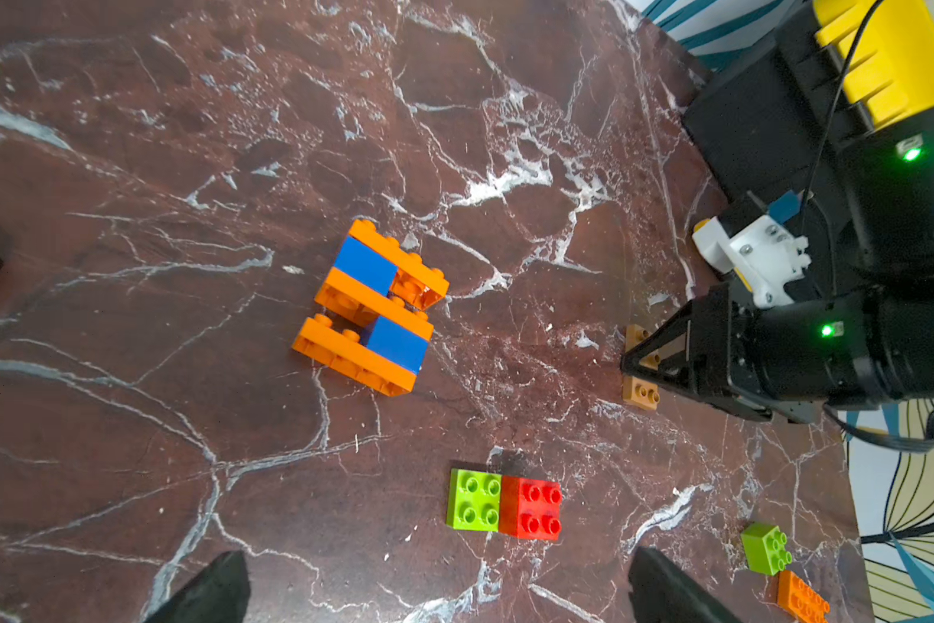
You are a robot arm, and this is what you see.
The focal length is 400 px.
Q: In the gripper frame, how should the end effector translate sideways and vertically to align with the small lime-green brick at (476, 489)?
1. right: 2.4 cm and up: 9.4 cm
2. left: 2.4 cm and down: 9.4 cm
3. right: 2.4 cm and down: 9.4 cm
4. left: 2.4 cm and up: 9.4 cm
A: 3.
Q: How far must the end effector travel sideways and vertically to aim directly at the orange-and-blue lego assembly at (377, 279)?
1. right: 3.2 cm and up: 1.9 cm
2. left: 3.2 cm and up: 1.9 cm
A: 2.
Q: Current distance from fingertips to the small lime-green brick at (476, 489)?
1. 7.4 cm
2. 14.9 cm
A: 2.
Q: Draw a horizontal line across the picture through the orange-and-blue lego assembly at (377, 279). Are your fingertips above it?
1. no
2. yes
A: 1.
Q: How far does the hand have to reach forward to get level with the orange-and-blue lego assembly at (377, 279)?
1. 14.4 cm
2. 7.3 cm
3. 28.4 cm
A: 1.
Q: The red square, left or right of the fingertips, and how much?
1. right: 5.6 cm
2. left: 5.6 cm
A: 1.
